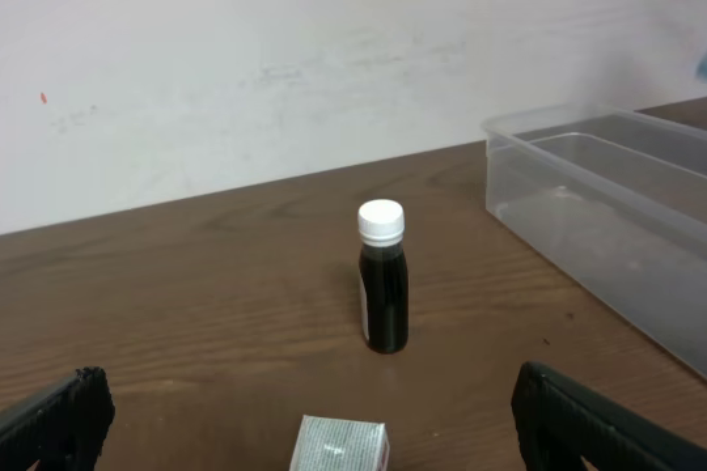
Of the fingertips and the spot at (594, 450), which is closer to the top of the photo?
the fingertips
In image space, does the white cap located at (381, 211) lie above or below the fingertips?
above
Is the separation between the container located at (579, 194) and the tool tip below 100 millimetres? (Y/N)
N
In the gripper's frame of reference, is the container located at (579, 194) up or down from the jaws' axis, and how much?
down 1.7 inches
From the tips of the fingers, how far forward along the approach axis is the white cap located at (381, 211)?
7.4 inches
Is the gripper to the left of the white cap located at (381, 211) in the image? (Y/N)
Y
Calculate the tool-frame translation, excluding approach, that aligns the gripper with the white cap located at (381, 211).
right 2.1 inches, down 1.4 inches
